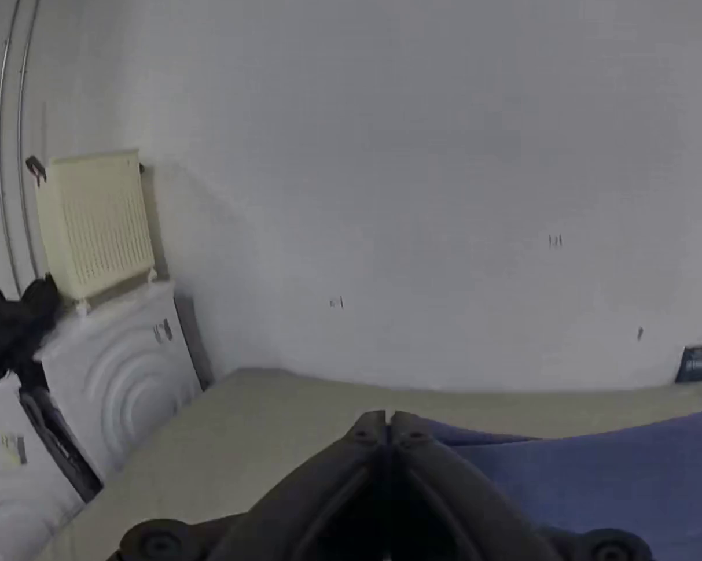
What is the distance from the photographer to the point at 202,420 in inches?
34.39

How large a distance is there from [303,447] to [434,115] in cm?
92.5

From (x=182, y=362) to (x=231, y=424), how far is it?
0.389m

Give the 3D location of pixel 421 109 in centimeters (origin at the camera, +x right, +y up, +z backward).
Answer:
(17.5, 45.1, -77.2)

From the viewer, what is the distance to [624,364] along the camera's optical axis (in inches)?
30.60

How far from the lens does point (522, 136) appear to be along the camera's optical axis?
2.331ft

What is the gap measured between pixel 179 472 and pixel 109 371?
0.370 metres

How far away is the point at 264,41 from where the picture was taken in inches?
32.80

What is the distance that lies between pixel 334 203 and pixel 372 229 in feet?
0.444

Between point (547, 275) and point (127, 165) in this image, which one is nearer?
point (547, 275)

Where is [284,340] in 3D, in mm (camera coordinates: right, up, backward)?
(-236, -211, -1132)

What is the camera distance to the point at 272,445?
2.559 feet

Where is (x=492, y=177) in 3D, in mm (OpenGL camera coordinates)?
(363, 271, -769)

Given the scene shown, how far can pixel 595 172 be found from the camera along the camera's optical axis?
26.31 inches

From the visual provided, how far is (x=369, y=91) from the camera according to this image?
0.798 m

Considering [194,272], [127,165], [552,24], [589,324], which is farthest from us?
[194,272]

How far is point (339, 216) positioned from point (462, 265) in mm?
376

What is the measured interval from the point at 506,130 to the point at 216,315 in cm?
115.6

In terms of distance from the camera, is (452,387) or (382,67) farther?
(452,387)

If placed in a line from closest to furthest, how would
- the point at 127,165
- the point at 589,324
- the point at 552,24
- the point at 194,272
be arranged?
the point at 552,24 < the point at 589,324 < the point at 127,165 < the point at 194,272

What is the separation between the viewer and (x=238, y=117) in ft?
3.076

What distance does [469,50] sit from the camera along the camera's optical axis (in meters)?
0.679

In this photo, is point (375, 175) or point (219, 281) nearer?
point (375, 175)
